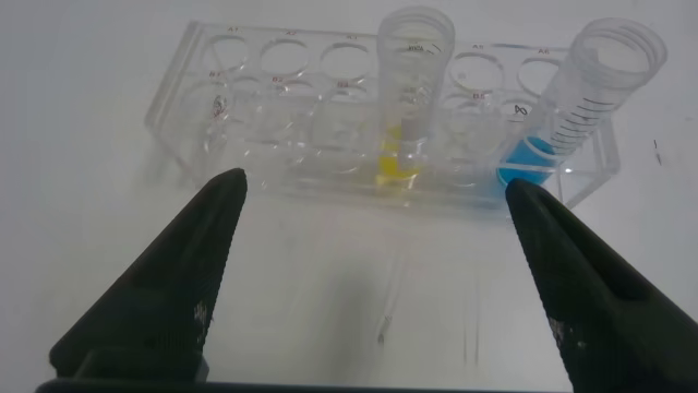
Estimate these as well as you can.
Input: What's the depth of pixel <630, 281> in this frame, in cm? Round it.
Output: 7
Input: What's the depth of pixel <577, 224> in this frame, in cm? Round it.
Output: 9
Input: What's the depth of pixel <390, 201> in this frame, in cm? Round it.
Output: 24
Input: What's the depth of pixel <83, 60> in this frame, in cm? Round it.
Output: 31
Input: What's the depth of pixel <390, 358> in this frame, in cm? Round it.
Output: 20
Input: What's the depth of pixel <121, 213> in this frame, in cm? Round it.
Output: 25
